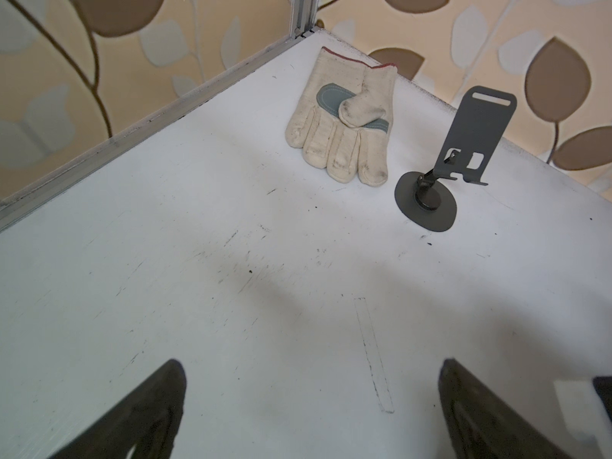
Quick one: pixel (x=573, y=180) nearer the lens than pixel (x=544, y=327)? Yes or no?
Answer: no
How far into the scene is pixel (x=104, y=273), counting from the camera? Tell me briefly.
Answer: 0.221 m or so.
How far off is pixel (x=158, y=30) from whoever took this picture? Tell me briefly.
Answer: 0.307 m.
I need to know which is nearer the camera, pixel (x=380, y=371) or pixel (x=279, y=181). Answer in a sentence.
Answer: Pretty sure it's pixel (x=380, y=371).
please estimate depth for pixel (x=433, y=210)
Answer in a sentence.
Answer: The depth is 0.316 m.
